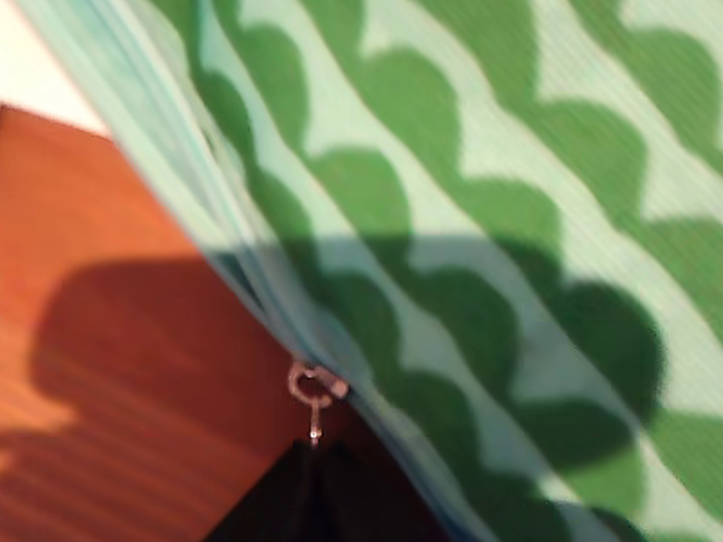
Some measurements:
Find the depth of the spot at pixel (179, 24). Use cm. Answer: 12.4 centimeters
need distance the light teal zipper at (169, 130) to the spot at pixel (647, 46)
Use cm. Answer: 7.0 centimeters
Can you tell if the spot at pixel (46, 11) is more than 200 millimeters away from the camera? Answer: No
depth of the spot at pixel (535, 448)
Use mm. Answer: 123 millimeters
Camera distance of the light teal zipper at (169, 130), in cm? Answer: 12.6 centimeters
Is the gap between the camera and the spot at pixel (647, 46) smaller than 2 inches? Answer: No
